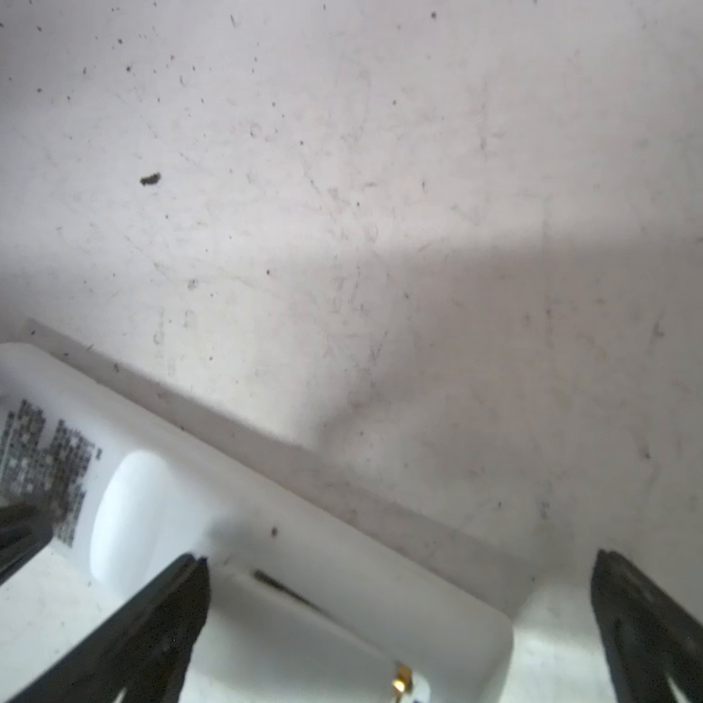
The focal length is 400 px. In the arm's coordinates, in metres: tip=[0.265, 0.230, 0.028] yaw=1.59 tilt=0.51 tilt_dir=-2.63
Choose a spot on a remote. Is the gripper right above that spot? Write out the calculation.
Remote: pixel (327, 549)
Spot straight below the gripper: (416, 529)
Offset right in the image ≈ -0.020 m
Offset up in the image ≈ 0.000 m
Image right, in the arm's axes = (cos(yaw), sin(yaw)) = (cos(1.59), sin(1.59)) = (-0.019, 1.000)
Image up, in the arm's axes = (-sin(yaw), cos(yaw)) = (-1.000, -0.019)
Move = offset right × image right + offset up × image up = -0.020 × (-0.019, 1.000) + 0.000 × (-1.000, -0.019) = (0.000, -0.020) m
New position = tip + move = (0.265, 0.230) + (0.000, -0.020) = (0.265, 0.210) m
Length of the move = √(0.000² + (-0.020)²) = 0.02000 m
Lined up (within 0.02 m)? 0.02000 ≥ 0.02, so no
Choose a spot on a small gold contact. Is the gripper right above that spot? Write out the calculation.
Small gold contact: pixel (401, 678)
Spot straight below the gripper: (416, 529)
Offset right in the image ≈ 0.002 m
Offset up in the image ≈ -0.023 m
Image right, in the arm's axes = (cos(yaw), sin(yaw)) = (cos(1.59), sin(1.59)) = (-0.019, 1.000)
Image up, in the arm's axes = (-sin(yaw), cos(yaw)) = (-1.000, -0.019)
Move = offset right × image right + offset up × image up = 0.002 × (-0.019, 1.000) + (-0.023) × (-1.000, -0.019) = (0.023, 0.002) m
New position = tip + move = (0.265, 0.230) + (0.023, 0.002) = (0.288, 0.232) m
Length of the move = √(0.023² + 0.002²) = 0.023 m
Lined up (within 0.02 m)? 0.023 ≥ 0.02, so no
